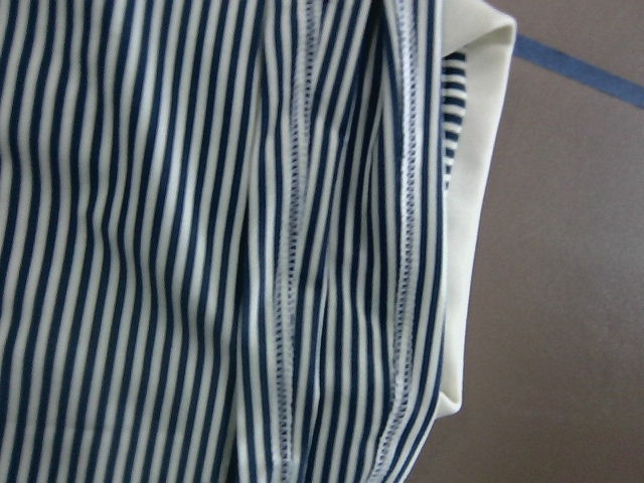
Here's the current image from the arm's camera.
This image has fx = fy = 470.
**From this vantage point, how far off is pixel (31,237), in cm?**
15.1 cm from the camera.

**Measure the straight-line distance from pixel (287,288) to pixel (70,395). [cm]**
About 8.1 cm apart.

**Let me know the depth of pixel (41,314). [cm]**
15.3 cm, roughly.

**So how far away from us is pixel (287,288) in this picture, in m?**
Its depth is about 0.167 m.

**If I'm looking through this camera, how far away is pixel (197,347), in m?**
About 0.164 m from the camera.

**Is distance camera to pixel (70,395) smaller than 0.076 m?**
no

